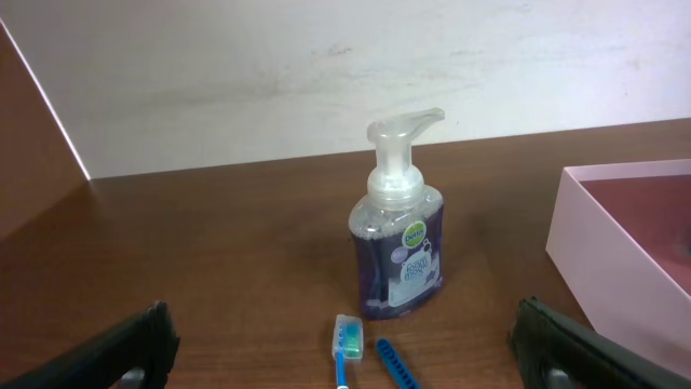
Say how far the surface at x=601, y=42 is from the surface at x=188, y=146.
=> About 702 mm apart.
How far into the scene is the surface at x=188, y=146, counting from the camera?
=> It's about 642 mm away.
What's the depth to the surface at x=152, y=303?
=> It's roughly 357 mm from the lens.
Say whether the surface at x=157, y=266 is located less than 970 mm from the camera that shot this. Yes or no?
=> yes
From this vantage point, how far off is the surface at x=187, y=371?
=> Roughly 283 mm from the viewpoint.
